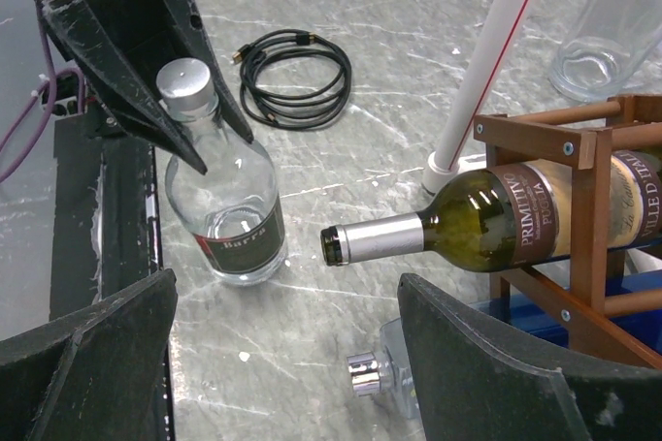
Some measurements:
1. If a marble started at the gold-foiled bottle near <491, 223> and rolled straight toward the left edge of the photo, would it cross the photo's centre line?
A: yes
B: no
A
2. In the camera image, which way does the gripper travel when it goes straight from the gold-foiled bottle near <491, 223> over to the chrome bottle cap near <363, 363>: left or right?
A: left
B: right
A
